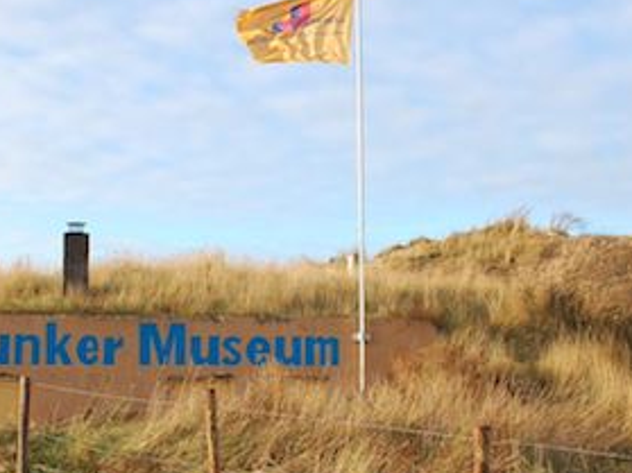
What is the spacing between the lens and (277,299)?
19.7 metres

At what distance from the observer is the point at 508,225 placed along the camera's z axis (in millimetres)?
36782

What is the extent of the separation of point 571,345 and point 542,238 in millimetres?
13415

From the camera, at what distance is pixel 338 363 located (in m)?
19.0

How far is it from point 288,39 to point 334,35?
0.69m

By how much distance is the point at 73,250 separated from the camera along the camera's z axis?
63.1ft

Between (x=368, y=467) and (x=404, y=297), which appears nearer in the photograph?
(x=368, y=467)

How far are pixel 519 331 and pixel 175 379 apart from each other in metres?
7.66

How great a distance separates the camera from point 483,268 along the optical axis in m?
31.5

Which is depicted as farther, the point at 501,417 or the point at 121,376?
the point at 121,376

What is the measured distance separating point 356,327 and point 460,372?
2186 millimetres

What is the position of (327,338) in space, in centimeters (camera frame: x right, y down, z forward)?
(20, 179, 1902)

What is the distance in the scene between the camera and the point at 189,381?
1791 centimetres

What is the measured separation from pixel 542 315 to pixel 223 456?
1350 centimetres

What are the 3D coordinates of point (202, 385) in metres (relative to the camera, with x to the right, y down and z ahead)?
(-1.82, 2.41, 17.43)

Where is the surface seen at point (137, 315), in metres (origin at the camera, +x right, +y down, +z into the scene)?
(-2.98, 1.32, 18.13)

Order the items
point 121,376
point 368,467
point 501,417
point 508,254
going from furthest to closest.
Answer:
point 508,254
point 121,376
point 501,417
point 368,467

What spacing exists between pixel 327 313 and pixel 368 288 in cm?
227

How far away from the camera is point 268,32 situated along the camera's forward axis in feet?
52.8

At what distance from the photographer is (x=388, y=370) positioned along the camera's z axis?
19.2 m

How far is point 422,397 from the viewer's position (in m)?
14.3

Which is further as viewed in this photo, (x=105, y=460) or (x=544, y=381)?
(x=544, y=381)

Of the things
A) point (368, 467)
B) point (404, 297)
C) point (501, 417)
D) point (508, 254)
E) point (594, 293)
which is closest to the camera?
point (368, 467)
